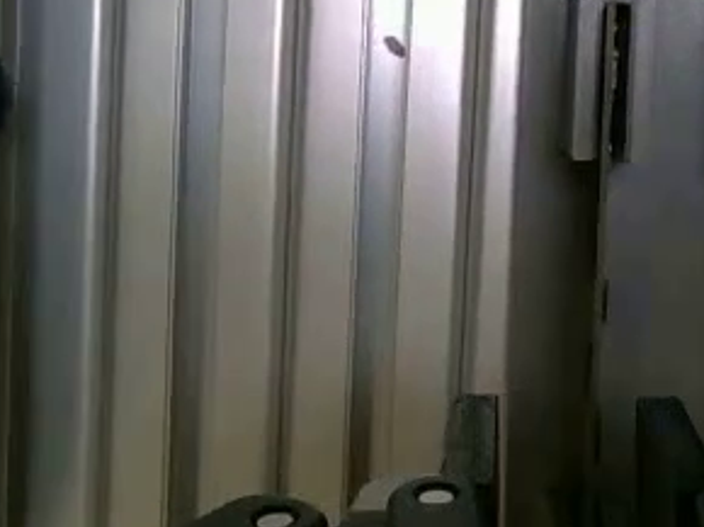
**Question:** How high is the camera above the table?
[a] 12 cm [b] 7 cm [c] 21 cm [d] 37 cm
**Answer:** c

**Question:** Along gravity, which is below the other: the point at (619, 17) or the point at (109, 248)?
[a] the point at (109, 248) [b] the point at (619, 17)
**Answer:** a

